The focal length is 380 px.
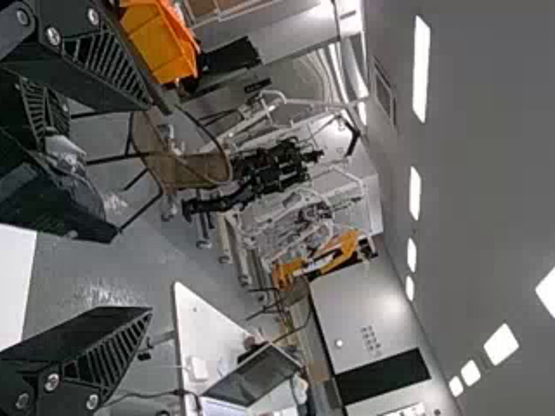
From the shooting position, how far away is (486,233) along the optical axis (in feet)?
12.932

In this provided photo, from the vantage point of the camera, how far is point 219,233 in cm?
422.5

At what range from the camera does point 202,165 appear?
2273 mm

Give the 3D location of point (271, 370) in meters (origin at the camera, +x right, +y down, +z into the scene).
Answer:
(-0.018, 0.495, 1.148)

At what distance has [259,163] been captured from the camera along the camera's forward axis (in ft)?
10.678

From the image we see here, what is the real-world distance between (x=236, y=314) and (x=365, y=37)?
14.272 feet

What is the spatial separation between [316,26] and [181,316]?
5.169m

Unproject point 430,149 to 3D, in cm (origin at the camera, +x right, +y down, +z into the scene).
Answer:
(192.1, -72.8, 465.7)

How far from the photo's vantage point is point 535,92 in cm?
244.5

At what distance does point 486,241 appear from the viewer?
13.158 feet

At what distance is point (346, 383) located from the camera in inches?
330.08

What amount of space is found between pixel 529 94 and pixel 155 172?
8.162 feet

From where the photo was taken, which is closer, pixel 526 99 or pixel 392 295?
pixel 526 99

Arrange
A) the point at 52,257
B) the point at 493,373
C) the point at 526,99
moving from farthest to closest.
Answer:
the point at 493,373
the point at 526,99
the point at 52,257

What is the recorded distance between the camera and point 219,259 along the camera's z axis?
13.155 feet

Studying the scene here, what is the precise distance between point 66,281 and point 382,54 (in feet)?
16.002

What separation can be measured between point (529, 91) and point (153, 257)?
2812mm

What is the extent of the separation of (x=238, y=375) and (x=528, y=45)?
263.2 cm

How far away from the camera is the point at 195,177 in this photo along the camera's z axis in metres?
2.101

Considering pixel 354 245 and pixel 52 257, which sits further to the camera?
pixel 354 245

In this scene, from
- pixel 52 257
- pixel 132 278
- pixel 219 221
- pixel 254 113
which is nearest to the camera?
pixel 52 257

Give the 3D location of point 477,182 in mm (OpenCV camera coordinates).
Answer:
(2023, -254, 3742)

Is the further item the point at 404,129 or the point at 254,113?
the point at 404,129
